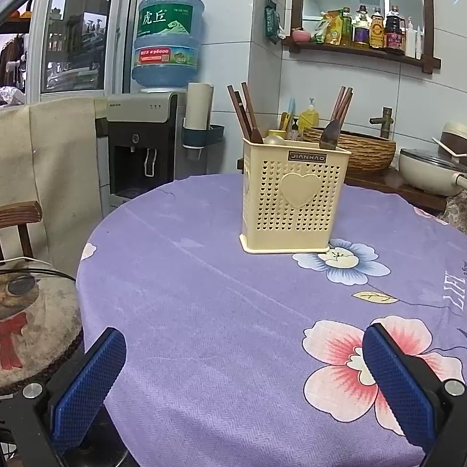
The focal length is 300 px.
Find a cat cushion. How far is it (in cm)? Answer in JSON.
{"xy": [6, 324], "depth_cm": 35.4}
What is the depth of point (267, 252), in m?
0.422
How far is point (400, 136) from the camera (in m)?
1.213
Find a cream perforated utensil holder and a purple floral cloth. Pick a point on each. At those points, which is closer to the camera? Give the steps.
Cream perforated utensil holder: at (294, 199), depth: about 39.2 cm
Purple floral cloth: at (222, 305), depth: about 31.0 cm
Depths: 31.0 < 39.2
Closer to the camera: purple floral cloth
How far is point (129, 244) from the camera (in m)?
0.417
